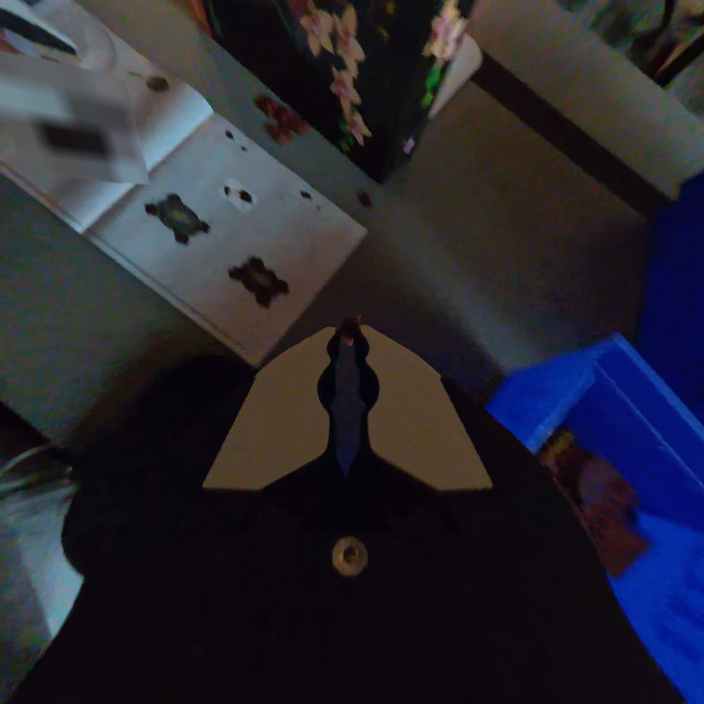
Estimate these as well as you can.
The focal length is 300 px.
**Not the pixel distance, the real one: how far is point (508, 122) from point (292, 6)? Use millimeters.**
Approx. 263 millimeters

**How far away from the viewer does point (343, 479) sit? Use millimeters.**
Approx. 260 millimeters

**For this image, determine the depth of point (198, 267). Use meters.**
Approx. 0.274 meters

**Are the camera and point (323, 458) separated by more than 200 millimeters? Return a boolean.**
False

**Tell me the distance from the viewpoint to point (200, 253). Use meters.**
Approx. 0.276 meters

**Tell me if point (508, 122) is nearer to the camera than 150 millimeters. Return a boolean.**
False

